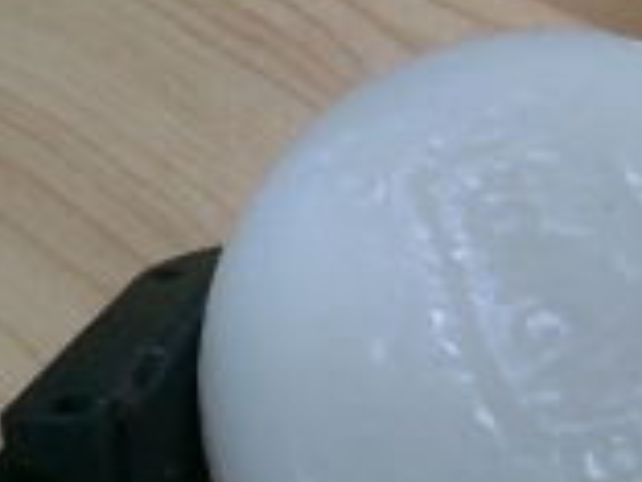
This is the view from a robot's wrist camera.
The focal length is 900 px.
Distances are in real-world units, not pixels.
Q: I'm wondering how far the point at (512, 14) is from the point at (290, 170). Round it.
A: roughly 0.08 m
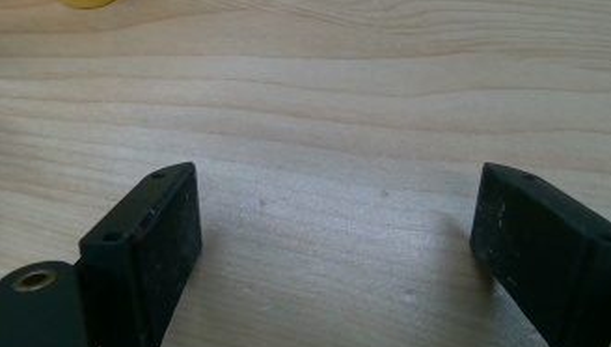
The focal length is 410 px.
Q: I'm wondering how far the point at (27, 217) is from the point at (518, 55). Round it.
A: roughly 0.16 m
